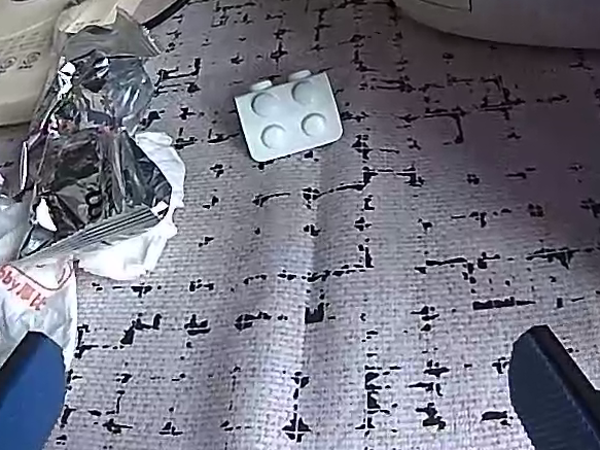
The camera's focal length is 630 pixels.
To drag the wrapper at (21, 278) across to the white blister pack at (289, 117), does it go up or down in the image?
up
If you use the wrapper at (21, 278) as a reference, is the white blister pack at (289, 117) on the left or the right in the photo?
right
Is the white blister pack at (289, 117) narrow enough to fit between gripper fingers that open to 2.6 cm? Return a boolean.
false
